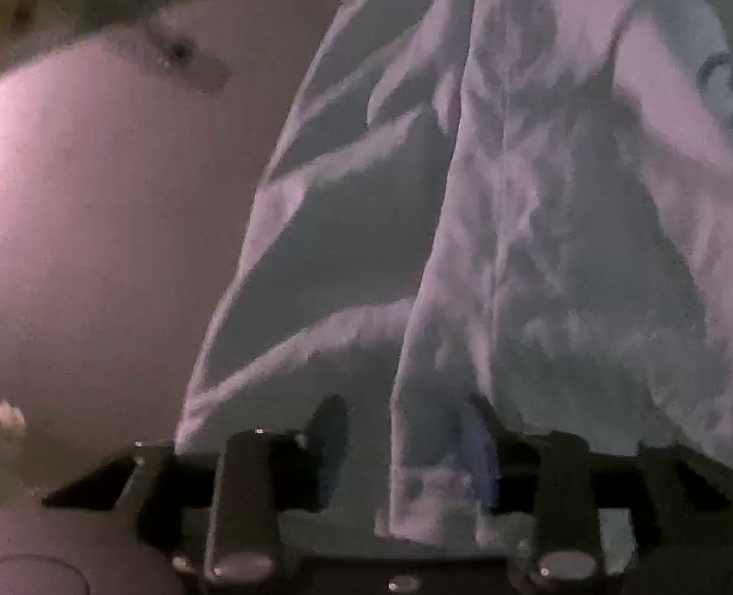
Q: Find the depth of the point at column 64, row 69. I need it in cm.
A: 39.8 centimeters.
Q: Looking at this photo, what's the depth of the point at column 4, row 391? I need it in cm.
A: 25.6 centimeters.
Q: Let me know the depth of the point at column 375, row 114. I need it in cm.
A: 23.4 centimeters.
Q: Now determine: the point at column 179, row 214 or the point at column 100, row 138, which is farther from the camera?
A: The point at column 100, row 138.
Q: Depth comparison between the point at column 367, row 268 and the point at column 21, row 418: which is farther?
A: The point at column 21, row 418.
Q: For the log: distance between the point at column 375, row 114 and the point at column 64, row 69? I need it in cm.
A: 33.4 centimeters.
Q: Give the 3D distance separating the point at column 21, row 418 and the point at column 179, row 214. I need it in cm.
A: 13.8 centimeters.
